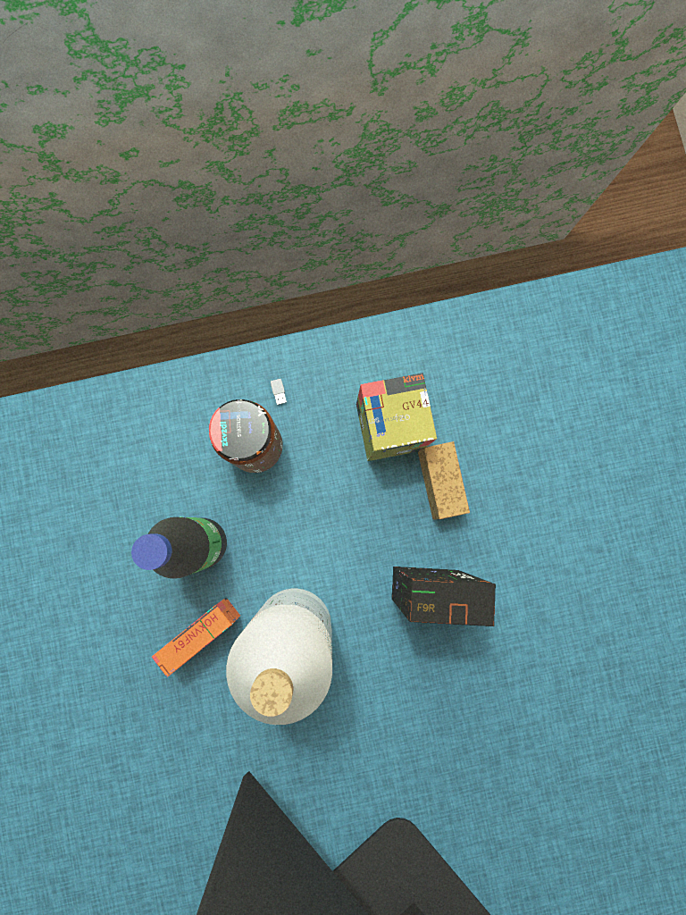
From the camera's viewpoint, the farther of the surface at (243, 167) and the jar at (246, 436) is the surface at (243, 167).
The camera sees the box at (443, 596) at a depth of 0.614 m.
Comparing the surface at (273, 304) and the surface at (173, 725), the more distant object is the surface at (273, 304).
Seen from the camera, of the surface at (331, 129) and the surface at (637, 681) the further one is the surface at (331, 129).
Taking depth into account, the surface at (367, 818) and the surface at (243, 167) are 0.863 m apart.
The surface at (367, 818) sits 0.767 m from the camera.
